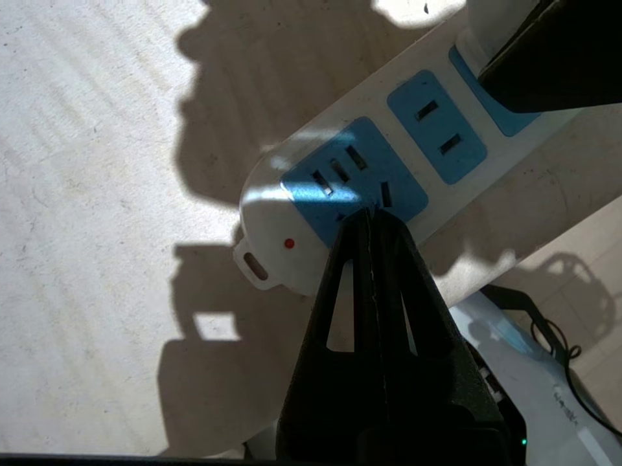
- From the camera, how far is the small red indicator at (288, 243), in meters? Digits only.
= 0.140
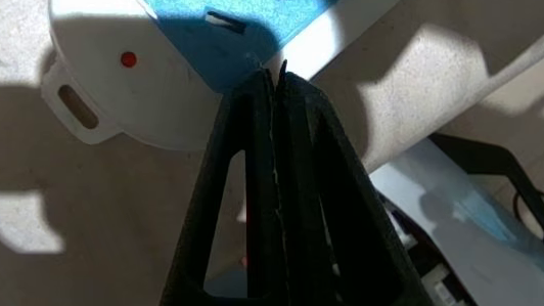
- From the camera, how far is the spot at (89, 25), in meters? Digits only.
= 0.136
